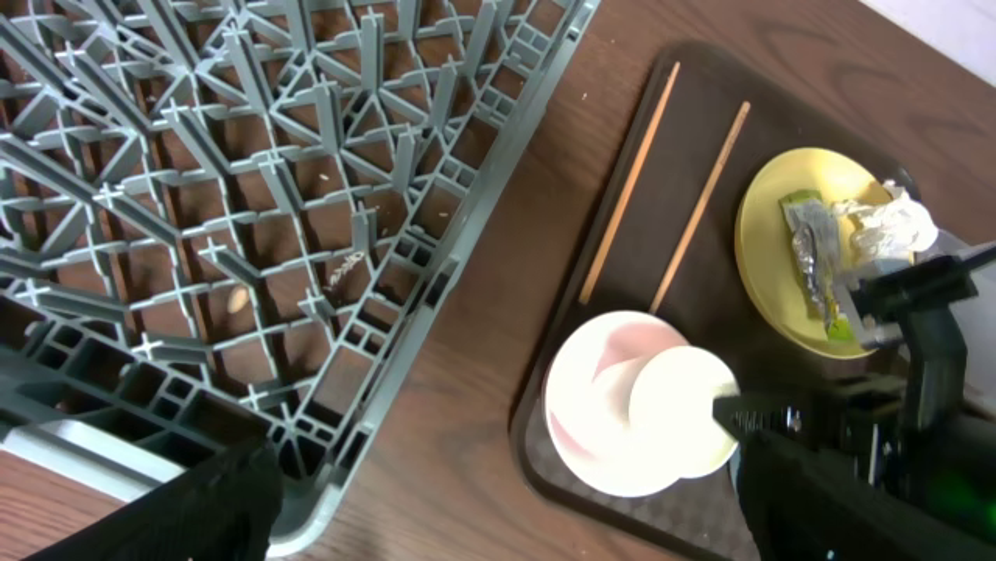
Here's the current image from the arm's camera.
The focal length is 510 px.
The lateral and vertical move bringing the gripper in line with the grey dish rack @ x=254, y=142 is 0.171 m to the left and 0.005 m up.
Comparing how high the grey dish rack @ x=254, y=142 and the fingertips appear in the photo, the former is higher.
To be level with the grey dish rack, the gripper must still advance 0.282 m.
